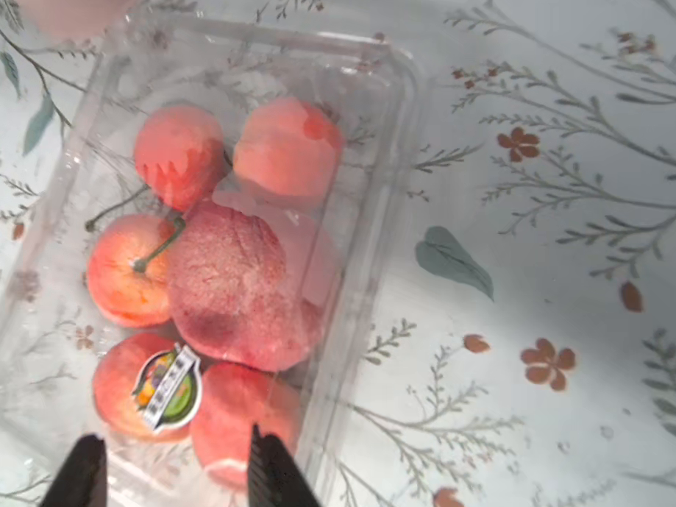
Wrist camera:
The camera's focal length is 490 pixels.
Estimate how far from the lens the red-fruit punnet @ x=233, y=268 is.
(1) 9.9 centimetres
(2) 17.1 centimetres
2

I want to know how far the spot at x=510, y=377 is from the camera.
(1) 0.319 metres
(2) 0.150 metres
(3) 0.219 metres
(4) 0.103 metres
3

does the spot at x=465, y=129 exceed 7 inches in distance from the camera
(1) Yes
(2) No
1

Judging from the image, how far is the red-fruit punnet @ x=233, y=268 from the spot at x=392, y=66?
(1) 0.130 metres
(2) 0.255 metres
1

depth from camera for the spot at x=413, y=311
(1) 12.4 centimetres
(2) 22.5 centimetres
2

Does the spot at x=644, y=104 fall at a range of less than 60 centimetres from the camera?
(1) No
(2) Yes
2

